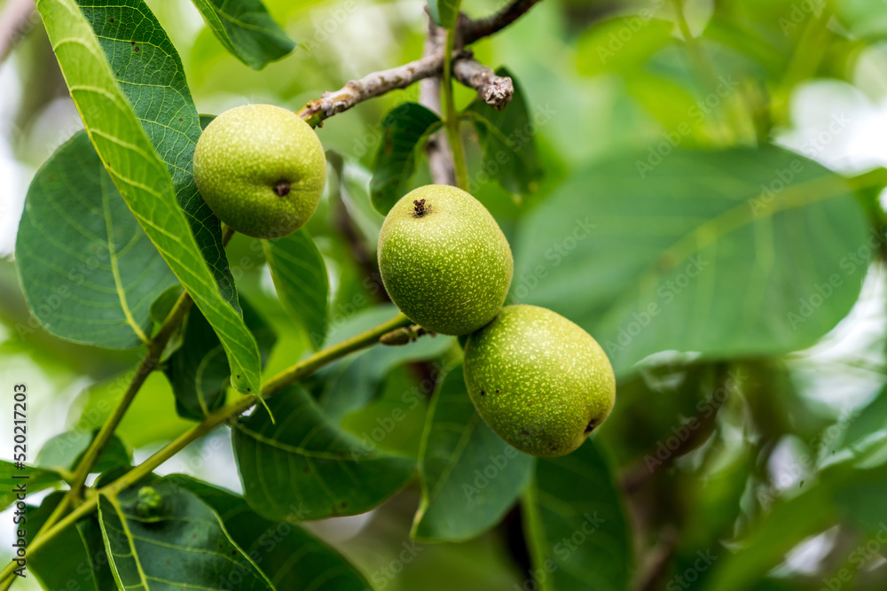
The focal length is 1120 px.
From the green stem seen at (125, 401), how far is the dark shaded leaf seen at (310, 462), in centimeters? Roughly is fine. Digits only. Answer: 6
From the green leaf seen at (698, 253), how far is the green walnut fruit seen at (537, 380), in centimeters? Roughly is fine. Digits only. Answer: 15
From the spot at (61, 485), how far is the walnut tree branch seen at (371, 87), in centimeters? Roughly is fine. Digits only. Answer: 15
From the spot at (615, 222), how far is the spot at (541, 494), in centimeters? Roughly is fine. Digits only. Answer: 11
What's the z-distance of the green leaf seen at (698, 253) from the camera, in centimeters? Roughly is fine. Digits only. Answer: 43
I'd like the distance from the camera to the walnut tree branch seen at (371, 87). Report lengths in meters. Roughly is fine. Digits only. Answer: 0.30
